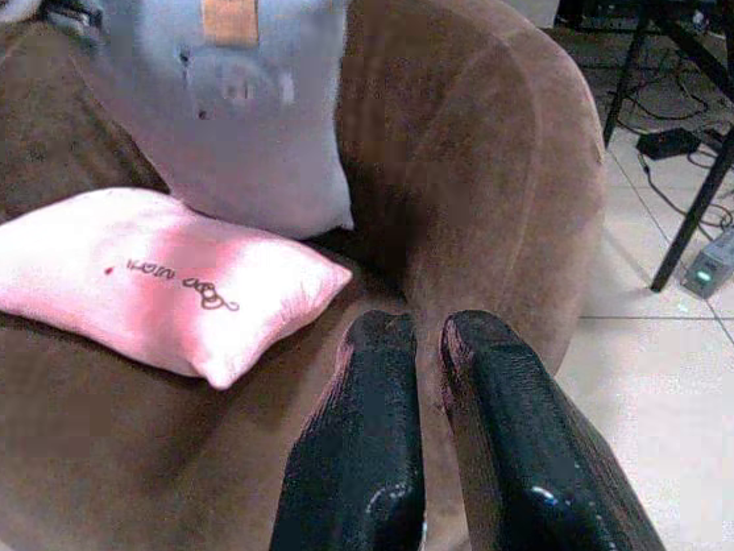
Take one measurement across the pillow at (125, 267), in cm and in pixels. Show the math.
Physical size ~ 35.5 cm
Edges: (2, 224), (297, 329)
Size in pixels = sqrt((297 - 2)**2 + (329 - 224)**2) = 313 px
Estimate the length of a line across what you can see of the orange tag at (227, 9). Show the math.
Physical size ~ 4.1 cm
Edges: (202, 9), (256, 9)
Size in pixels = 256 - 202 = 54 px
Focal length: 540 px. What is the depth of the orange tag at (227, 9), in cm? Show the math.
Depth = focal length * physical size / size in pixels = 540 * 4.1 / 54 = 41.0 cm
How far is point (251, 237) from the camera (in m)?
0.599
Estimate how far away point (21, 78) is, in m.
0.697
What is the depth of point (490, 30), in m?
0.623
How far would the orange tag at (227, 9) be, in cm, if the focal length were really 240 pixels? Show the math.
Depth = focal length * physical size / size in pixels = 240 * 4.1 / 54 = 18.2 cm
